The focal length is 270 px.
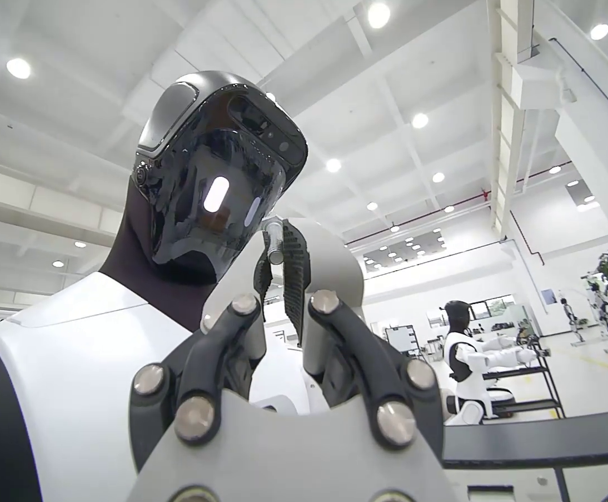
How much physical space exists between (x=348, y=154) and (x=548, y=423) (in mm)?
4557

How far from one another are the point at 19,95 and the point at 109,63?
1.146m

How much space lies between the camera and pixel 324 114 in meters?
3.996

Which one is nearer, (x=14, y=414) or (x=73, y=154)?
(x=14, y=414)

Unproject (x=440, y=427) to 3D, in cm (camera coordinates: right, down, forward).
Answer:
(3.2, 4.2, 6.3)

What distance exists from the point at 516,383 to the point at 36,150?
23.197ft

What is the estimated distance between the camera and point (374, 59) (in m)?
3.386

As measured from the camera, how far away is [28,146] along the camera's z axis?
10.414 ft

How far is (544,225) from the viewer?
585.4 centimetres

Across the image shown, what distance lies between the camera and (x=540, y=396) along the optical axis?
3.048 m

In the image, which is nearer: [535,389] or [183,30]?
[183,30]

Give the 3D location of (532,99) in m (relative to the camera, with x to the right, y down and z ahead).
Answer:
(2.987, -1.967, 3.229)

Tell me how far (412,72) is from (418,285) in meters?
4.972

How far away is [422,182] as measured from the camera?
5.810 meters

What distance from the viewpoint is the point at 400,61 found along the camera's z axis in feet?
11.366

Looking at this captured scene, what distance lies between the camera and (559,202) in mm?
5714

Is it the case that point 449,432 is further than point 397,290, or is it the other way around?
point 397,290
